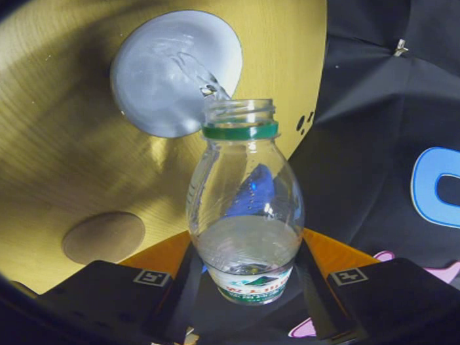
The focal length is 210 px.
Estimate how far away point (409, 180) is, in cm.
42.0
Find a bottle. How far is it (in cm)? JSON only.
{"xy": [244, 207], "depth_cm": 9.3}
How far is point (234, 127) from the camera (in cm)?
8.8
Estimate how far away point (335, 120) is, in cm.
61.8
